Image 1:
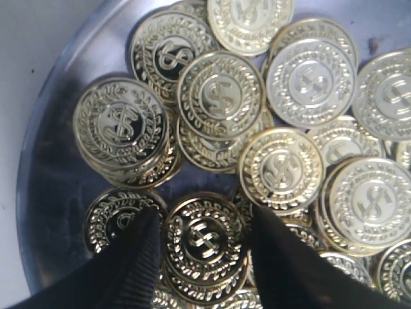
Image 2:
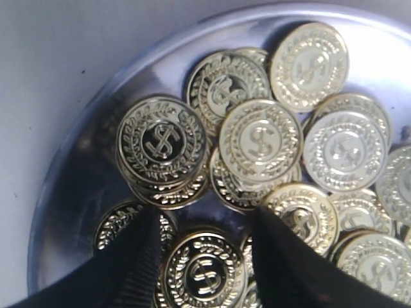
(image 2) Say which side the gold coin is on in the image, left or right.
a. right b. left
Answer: a
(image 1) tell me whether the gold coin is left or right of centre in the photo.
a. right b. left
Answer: a
